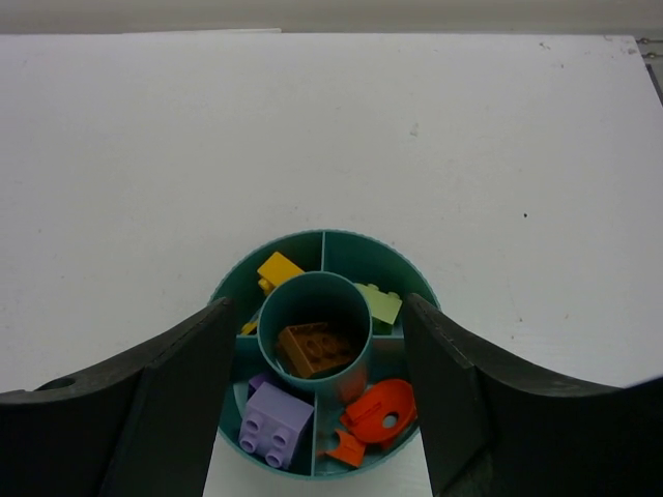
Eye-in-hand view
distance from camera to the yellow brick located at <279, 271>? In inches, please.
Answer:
It's 10.5 inches away.
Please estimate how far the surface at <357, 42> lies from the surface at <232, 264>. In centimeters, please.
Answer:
I'd say 34.8 centimeters.
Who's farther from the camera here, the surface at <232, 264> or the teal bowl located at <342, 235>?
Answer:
The surface at <232, 264> is the farther one.
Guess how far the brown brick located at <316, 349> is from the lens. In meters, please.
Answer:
It's about 0.246 meters away.
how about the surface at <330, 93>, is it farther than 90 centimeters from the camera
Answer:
No
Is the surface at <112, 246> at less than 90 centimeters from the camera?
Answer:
Yes
